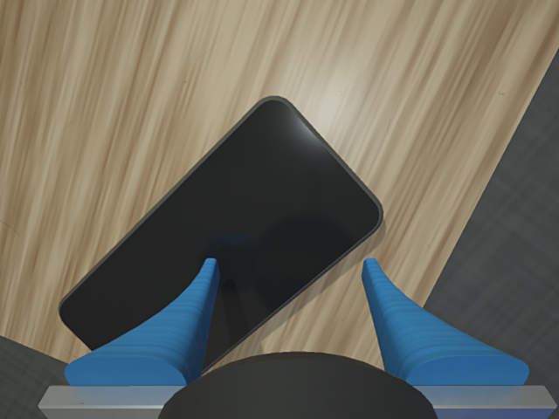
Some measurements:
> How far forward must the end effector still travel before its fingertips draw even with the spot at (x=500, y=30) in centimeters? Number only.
4.3
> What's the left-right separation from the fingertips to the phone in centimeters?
left: 2.1
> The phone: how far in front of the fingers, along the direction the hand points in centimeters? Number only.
1.4
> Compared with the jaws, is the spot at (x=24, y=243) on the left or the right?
left
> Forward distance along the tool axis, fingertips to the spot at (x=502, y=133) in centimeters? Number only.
2.7
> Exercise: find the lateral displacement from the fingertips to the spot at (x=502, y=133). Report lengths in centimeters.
right: 8.4
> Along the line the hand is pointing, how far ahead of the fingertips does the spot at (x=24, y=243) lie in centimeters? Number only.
2.4
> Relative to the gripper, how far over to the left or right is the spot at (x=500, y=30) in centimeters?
right: 7.9
